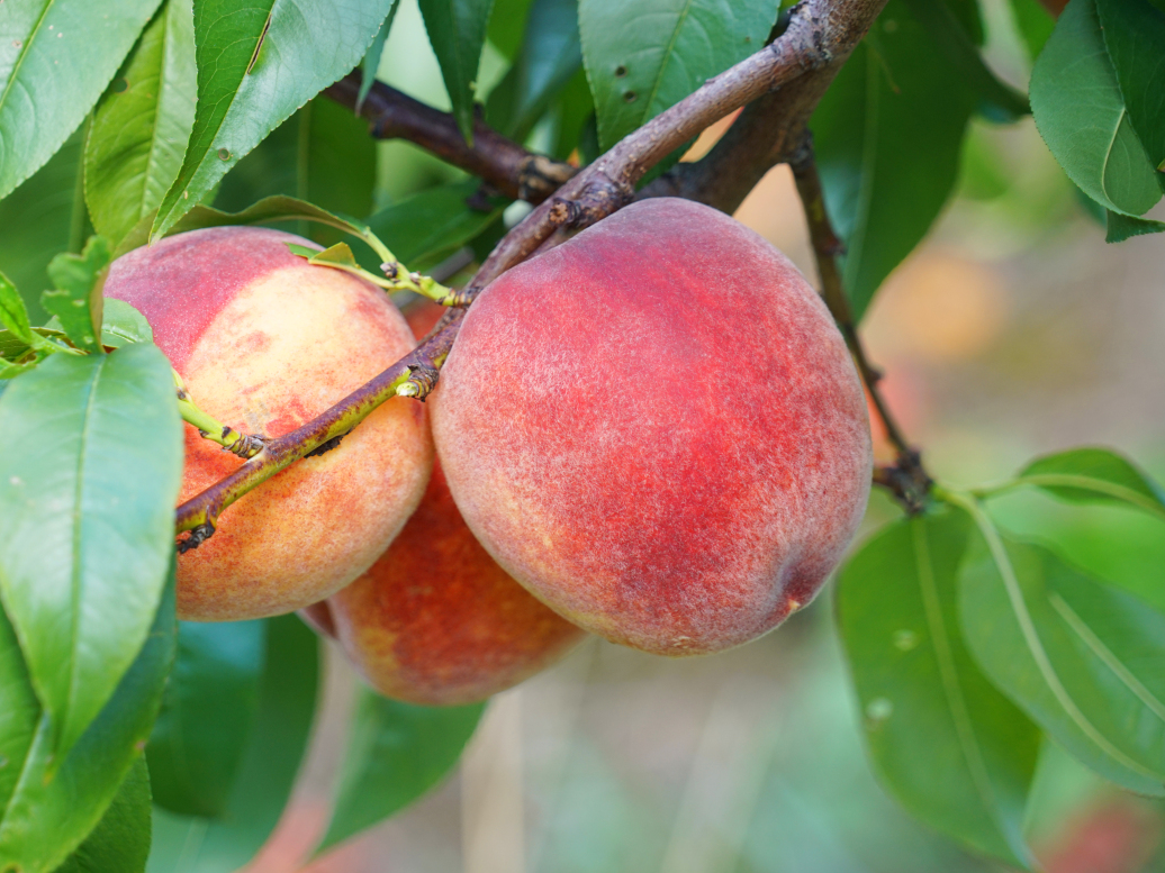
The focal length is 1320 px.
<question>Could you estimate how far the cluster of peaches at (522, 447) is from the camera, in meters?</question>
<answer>0.213 m</answer>
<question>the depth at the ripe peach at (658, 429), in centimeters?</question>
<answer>20.5 cm</answer>
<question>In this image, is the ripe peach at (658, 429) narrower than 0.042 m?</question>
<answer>No</answer>
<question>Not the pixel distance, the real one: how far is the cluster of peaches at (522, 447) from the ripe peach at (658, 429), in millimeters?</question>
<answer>22 mm</answer>
